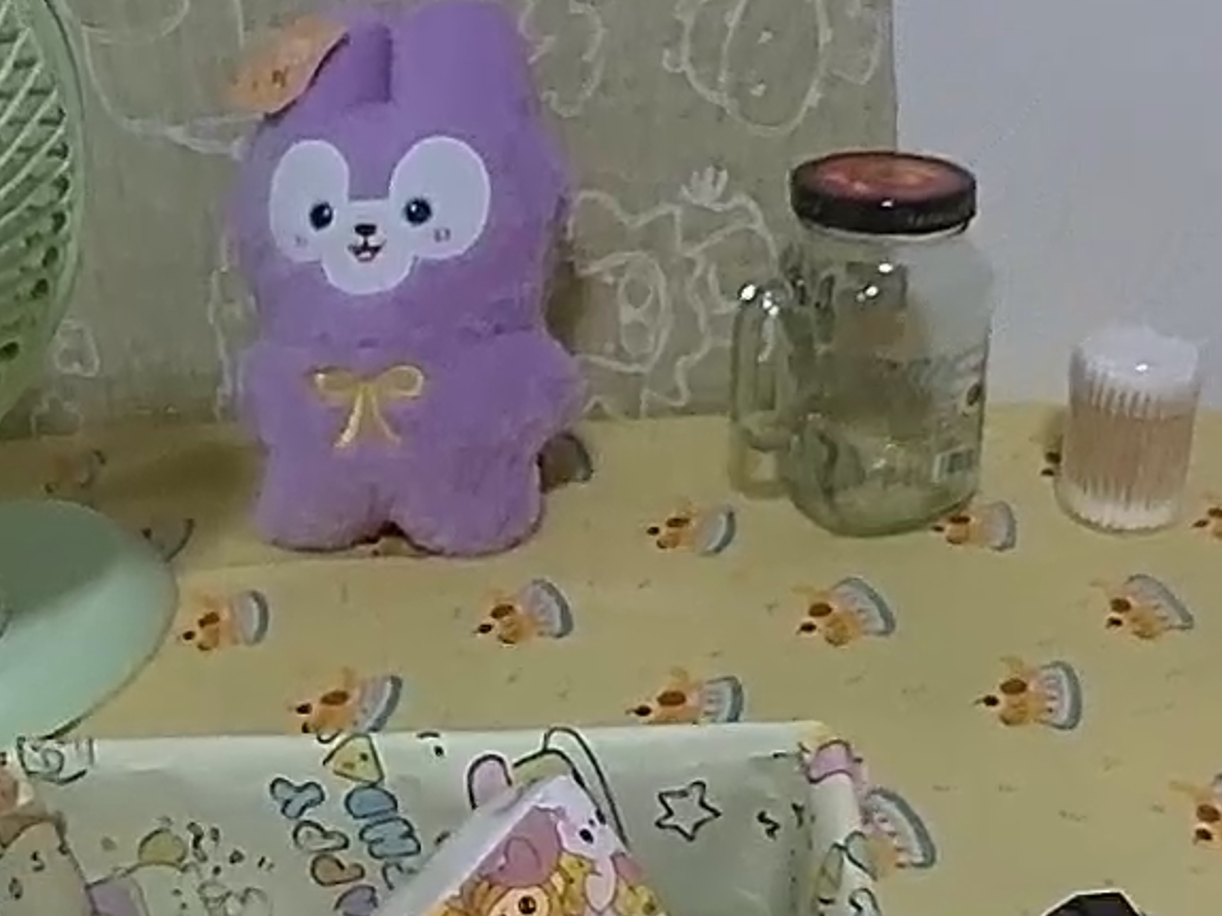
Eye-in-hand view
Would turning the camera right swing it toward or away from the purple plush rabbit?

away from

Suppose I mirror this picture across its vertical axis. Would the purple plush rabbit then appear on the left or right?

right

